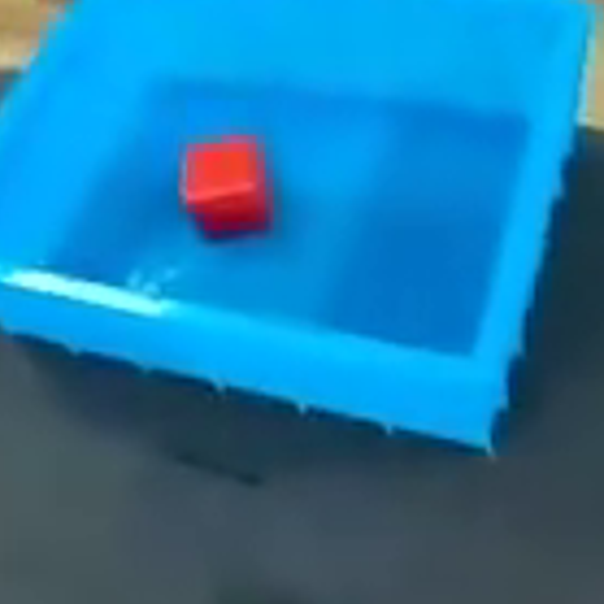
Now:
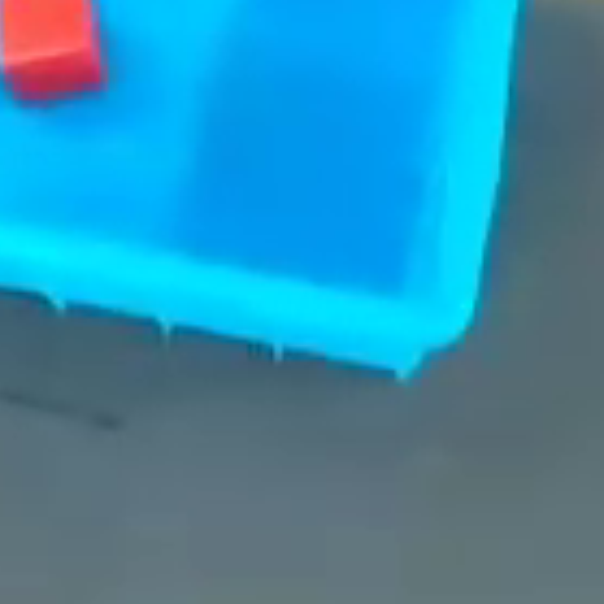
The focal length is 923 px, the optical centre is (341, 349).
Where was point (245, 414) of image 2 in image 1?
[359, 481]
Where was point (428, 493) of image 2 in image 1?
[506, 552]
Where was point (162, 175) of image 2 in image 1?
[309, 287]
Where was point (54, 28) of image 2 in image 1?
[229, 175]
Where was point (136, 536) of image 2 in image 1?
[258, 572]
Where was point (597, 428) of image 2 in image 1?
out of view
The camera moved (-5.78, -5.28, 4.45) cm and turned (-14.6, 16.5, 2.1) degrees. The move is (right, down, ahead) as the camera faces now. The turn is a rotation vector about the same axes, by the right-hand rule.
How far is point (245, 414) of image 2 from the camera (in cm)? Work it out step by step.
Same point in image 1: (359, 481)
Lens distortion: small
With the camera's turn undone = (359, 481) rotated by (14.6, -16.5, -2.1) degrees = (87, 248)
Shift in y = 248 - 414 = -166 px
Pixels from centre = 248 - 349 = -101 px
Depth = (focal length · move down - pixels from centre · move ahead) / shift = (923 · (-5.28) - (-101) · 4.45) / (-166) = (-4873.44 - (-449.45)) / (-166) = -4423.99 / (-166) = 26.7 cm
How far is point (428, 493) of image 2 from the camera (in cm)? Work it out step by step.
Same point in image 1: (506, 552)
Lens distortion: too large to triangulate
Estimated depth ≈ 26.5 cm
